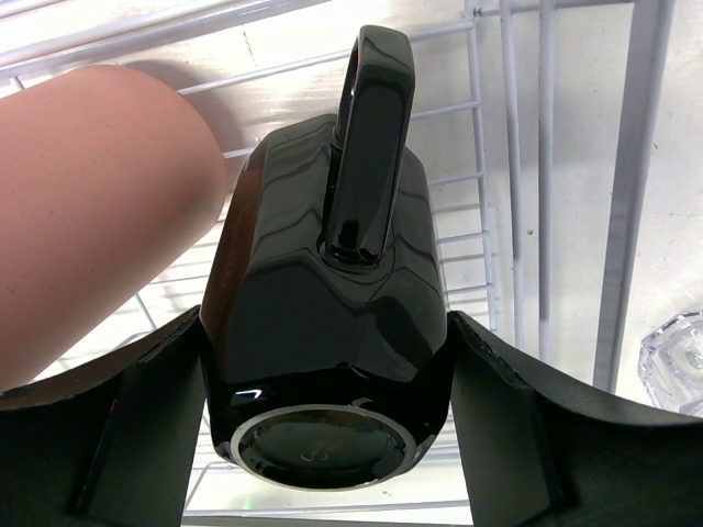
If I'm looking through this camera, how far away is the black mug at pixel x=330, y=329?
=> About 10.2 cm.
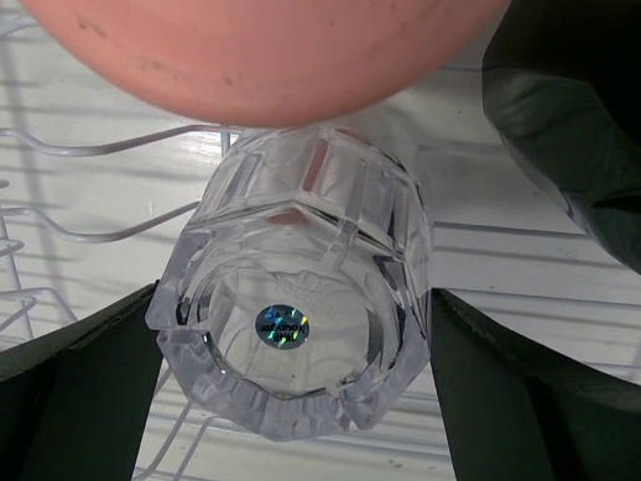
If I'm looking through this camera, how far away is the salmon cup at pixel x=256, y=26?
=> About 4.6 cm.
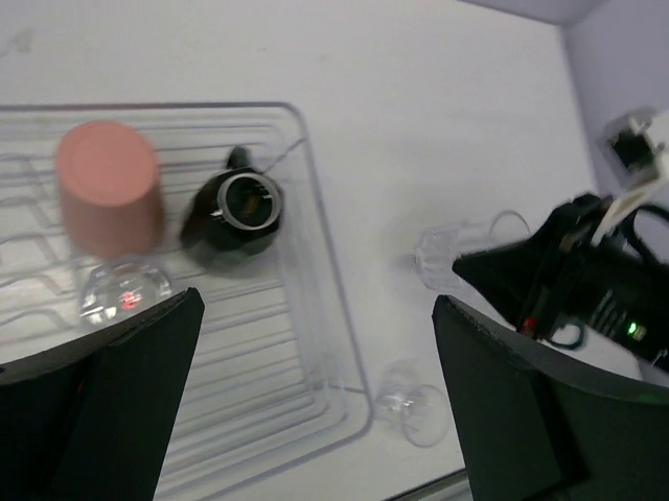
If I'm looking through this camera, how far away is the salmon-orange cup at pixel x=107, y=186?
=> About 26.3 cm.
